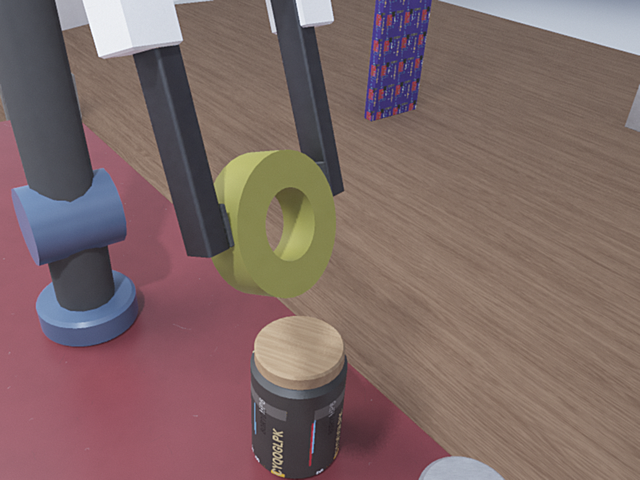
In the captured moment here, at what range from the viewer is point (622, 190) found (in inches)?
96.66

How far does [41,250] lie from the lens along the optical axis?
590 mm

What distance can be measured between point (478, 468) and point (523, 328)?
4.142ft

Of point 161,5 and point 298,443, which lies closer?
point 161,5

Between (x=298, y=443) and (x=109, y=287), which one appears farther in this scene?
(x=109, y=287)

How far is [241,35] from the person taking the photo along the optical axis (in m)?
4.10

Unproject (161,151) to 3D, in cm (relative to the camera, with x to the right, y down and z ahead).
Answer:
(-5.9, -3.3, 22.1)

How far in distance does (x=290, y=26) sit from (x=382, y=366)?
4.475 ft

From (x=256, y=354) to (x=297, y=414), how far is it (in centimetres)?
5.9

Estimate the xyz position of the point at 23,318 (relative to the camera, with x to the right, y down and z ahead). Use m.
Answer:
(-0.350, 0.092, 0.704)

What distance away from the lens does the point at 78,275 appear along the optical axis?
0.64 meters

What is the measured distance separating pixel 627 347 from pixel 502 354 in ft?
1.21

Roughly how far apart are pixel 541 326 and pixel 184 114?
1.68 m

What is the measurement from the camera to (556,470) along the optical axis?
4.314 ft

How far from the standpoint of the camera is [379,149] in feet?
8.76

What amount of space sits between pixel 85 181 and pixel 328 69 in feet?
10.32

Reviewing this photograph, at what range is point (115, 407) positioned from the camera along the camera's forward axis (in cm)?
60.2

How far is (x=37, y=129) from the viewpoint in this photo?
0.56 m

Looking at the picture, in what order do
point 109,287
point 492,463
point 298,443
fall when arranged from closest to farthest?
point 298,443 → point 109,287 → point 492,463

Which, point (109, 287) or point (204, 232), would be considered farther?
point (109, 287)

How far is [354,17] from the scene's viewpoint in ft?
15.46

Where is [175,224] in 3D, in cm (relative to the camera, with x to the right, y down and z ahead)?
(-21.6, -2.3, 89.1)

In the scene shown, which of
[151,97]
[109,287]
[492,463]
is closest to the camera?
[151,97]
